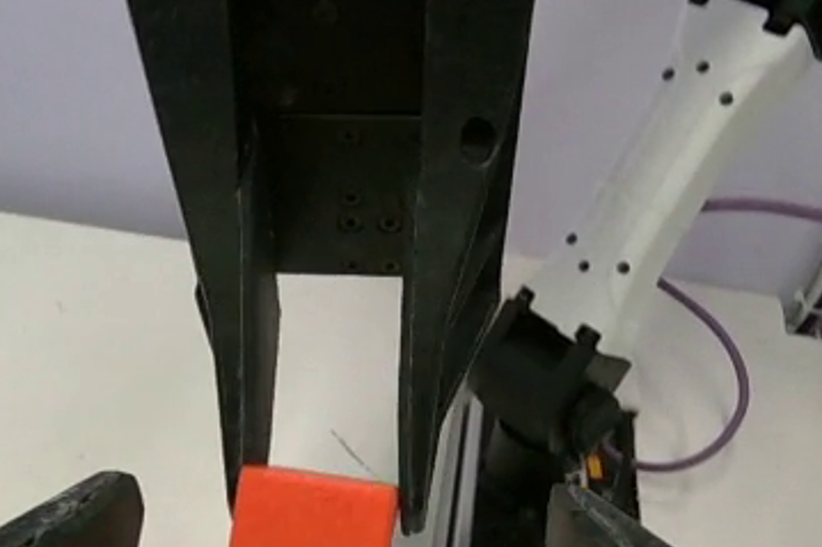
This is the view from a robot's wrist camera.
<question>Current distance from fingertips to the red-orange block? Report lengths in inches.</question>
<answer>0.8 inches</answer>
